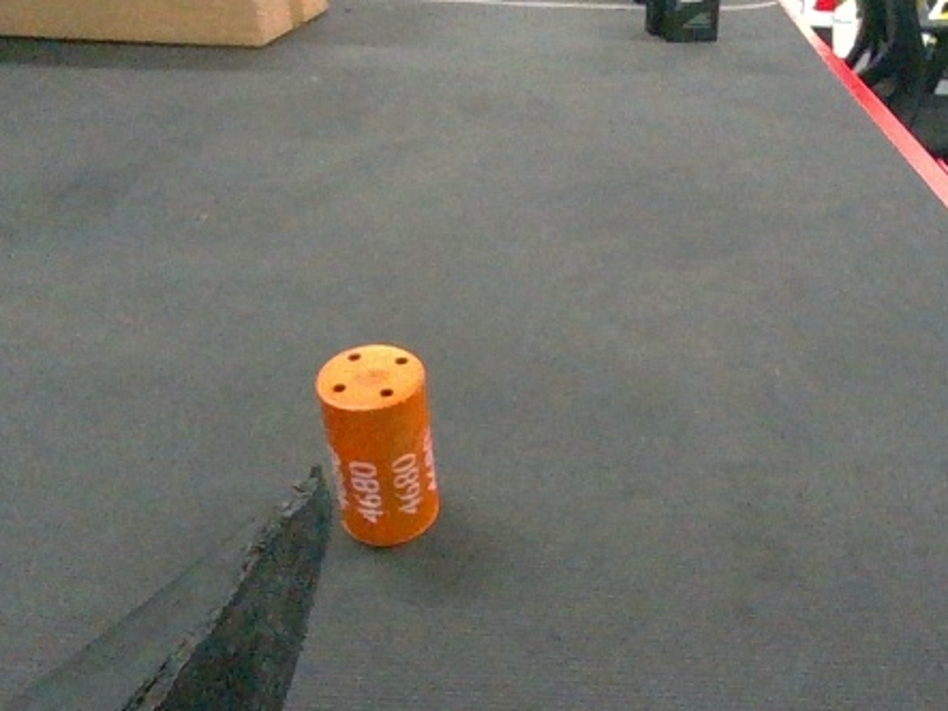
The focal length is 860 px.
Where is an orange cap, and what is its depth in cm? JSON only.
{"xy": [373, 386], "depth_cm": 35.9}
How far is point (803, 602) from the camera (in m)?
0.369
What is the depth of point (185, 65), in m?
1.081
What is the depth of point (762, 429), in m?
0.471
